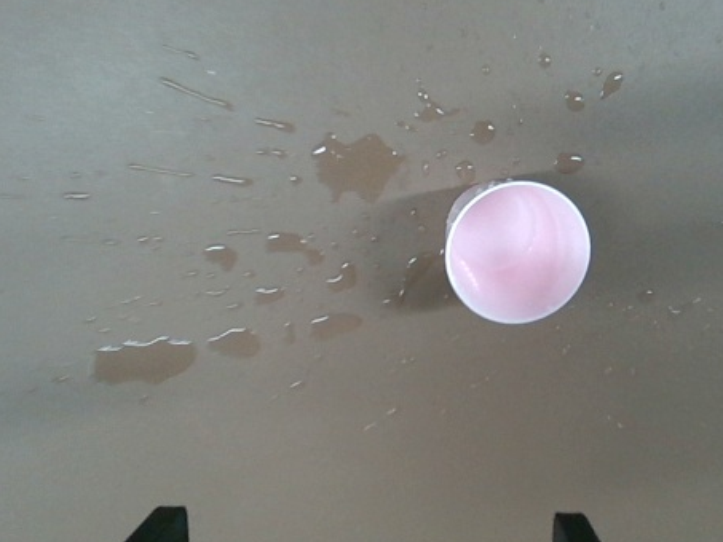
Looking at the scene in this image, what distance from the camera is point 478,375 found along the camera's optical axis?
0.431m

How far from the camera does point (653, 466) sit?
44.9 cm

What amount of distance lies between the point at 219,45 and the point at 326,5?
0.067 meters

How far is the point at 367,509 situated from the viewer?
0.463 meters

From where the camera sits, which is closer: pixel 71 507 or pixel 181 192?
pixel 181 192

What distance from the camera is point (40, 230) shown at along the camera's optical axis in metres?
0.410

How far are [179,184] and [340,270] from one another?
0.114 meters

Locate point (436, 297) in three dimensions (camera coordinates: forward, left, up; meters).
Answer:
(0.417, -0.051, -0.018)

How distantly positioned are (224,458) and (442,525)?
175 millimetres

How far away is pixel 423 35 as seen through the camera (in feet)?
1.223

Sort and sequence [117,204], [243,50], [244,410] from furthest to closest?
[244,410] > [117,204] > [243,50]

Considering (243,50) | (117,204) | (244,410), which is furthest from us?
(244,410)

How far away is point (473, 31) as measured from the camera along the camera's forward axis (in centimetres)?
37.2

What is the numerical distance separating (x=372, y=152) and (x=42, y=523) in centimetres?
37.1

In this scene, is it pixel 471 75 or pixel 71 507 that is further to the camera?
pixel 71 507

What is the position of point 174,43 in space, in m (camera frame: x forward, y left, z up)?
(0.378, 0.108, 0.132)

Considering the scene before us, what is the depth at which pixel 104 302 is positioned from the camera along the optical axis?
422 mm

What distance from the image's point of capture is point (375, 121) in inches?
15.23

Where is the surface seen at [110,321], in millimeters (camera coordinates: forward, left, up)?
(426, 167, -34)

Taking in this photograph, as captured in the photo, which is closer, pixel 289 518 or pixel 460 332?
pixel 460 332

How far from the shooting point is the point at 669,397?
1.421 feet

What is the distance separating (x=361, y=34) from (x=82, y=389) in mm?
302

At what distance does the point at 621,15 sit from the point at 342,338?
10.53 inches
